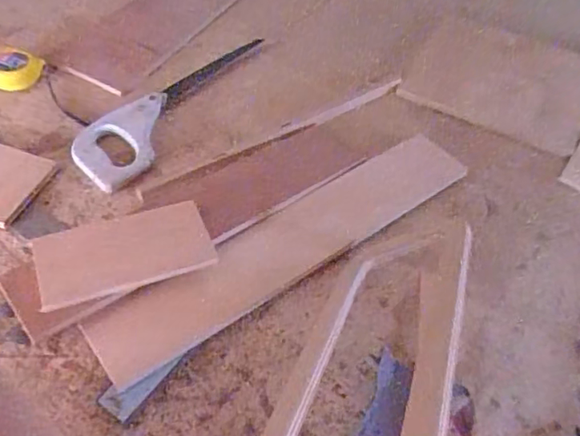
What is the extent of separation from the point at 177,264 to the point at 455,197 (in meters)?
0.34

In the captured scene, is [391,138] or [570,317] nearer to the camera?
[570,317]

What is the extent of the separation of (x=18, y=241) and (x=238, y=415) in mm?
309

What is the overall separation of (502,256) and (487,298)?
0.06m

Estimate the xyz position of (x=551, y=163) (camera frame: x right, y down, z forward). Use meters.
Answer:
(0.334, -0.069, 0.705)

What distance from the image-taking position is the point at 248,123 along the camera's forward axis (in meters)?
0.71

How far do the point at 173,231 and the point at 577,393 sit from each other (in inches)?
17.33

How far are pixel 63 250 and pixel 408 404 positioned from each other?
1.259ft

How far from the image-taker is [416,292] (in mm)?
601

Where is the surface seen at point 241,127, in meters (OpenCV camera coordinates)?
(-0.062, -0.116, 0.709)

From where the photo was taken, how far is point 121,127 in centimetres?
69.6

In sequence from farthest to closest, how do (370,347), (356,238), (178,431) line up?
(356,238) > (370,347) > (178,431)

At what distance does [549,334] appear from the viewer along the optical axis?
58.5cm

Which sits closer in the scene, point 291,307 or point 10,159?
point 291,307

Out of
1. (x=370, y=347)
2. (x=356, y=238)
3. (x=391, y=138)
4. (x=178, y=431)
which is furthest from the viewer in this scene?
(x=391, y=138)

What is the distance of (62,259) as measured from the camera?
0.57 metres

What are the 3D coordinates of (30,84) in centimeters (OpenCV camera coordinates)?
(-34.3, -17.6, 73.1)

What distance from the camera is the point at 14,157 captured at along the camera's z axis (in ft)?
2.19

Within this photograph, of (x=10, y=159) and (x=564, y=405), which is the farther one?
(x=10, y=159)

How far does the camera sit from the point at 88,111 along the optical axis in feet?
2.37

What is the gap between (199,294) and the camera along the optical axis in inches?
22.23

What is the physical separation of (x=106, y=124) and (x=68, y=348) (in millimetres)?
288

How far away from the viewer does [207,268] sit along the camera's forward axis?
22.59 inches
